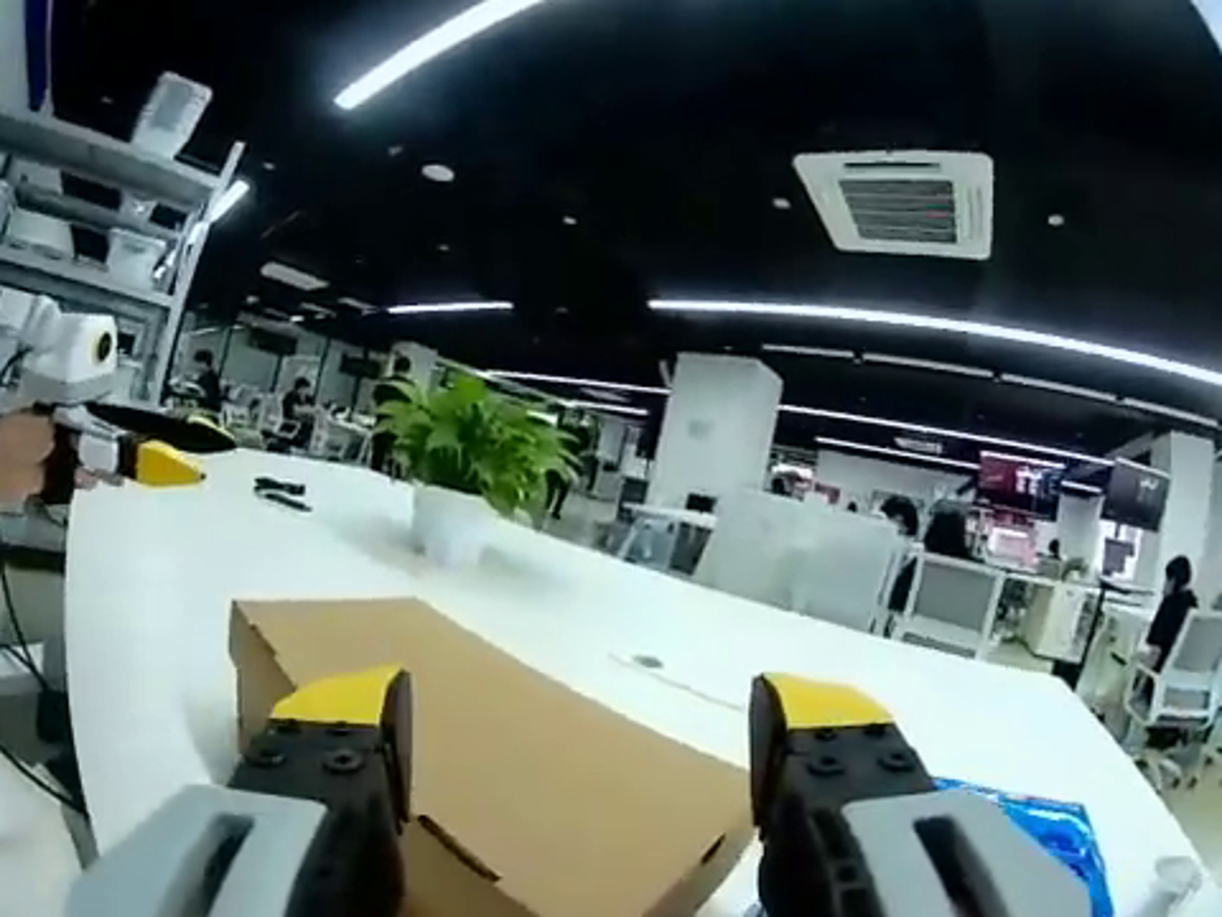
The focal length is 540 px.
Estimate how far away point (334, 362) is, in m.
5.604
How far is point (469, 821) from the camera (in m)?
0.154
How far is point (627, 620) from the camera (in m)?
0.811
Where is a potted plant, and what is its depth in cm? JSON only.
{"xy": [477, 454], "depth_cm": 89.8}
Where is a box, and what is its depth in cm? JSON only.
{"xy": [574, 834], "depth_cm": 15.8}
